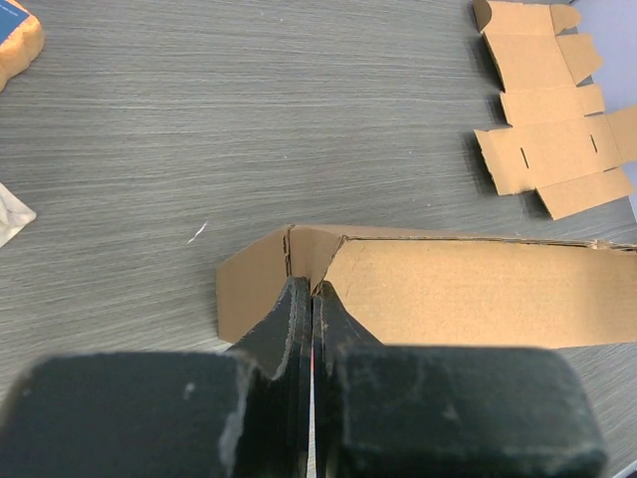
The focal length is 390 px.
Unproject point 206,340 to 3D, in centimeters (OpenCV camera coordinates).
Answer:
(-9.2, 8.1, 31.8)

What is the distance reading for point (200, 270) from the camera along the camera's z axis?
0.33 metres

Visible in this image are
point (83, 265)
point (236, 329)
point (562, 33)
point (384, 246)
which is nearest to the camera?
point (384, 246)

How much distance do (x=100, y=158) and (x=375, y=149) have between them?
26.7 centimetres

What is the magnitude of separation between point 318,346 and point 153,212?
0.28 metres

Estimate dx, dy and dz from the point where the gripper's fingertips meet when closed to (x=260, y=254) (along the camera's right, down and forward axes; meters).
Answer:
(-0.029, -0.011, 0.067)

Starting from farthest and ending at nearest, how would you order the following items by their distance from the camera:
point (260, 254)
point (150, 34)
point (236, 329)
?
1. point (150, 34)
2. point (236, 329)
3. point (260, 254)

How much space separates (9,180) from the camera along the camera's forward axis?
282 mm

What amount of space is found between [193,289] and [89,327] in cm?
7.9

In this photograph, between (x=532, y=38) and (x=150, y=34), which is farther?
(x=532, y=38)

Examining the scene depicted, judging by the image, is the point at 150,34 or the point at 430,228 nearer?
the point at 150,34

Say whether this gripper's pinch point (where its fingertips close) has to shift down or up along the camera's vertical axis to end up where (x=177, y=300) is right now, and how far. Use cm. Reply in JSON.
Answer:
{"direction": "down", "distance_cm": 2.9}

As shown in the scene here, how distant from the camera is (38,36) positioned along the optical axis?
28.9cm

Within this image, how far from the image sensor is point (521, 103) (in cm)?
54.3

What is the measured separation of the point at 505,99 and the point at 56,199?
53.1cm

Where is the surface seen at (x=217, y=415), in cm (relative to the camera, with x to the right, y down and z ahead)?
(-0.8, 1.4, 3.1)

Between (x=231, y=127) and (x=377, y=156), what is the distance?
160 millimetres

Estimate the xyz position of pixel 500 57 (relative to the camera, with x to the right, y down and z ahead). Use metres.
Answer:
(0.250, -0.254, 0.536)

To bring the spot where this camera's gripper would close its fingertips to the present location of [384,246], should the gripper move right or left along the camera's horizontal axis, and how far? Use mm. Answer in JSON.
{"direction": "right", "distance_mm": 33}

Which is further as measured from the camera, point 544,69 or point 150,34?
point 544,69

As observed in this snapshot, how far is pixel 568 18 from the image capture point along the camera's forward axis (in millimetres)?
618

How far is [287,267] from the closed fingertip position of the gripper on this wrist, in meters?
0.03

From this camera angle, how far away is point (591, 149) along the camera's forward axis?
60.0 centimetres

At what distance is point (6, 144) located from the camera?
28.6 centimetres

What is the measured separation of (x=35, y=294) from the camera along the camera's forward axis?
10.85 inches

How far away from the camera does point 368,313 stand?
175 millimetres
